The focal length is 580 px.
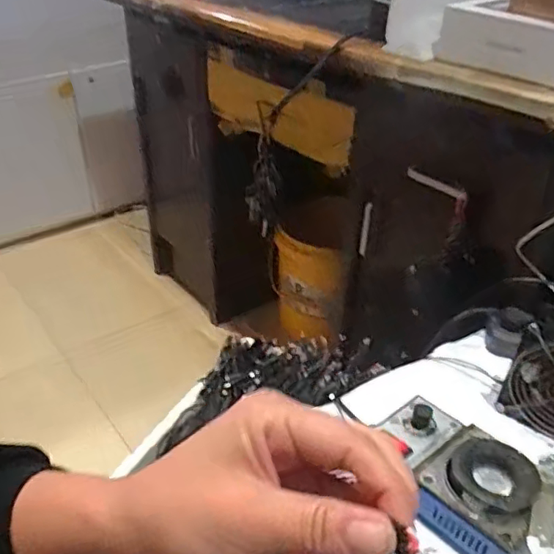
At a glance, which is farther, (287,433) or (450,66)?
(450,66)

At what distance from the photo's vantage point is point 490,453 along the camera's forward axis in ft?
1.642

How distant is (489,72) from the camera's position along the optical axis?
2.290 ft

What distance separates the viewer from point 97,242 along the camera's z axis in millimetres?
1837

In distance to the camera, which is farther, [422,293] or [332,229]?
[332,229]

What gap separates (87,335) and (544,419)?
117.8 centimetres

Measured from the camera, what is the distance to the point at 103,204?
2.099m

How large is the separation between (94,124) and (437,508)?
1.661 meters

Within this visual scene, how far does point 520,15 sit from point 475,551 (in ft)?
1.807

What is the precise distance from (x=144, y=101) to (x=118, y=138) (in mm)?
492

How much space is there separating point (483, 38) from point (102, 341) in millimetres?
1130

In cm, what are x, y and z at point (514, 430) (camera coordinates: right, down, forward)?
(23.7, 15.8, 59.8)

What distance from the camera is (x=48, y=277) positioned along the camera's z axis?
180.0cm

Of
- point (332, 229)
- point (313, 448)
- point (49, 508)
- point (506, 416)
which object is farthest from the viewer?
point (332, 229)

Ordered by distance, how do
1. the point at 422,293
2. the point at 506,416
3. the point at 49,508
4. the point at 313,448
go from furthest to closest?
the point at 422,293 > the point at 506,416 > the point at 49,508 > the point at 313,448

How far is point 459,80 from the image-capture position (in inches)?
27.89

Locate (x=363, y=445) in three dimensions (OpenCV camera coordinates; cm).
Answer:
(3.3, 6.6, 22.1)

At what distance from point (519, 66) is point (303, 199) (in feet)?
1.999

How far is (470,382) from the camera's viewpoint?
2.137ft

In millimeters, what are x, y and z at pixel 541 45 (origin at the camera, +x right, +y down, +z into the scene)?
(274, -239, 661)

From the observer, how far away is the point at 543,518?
18.00 inches

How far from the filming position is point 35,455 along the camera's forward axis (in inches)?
12.10
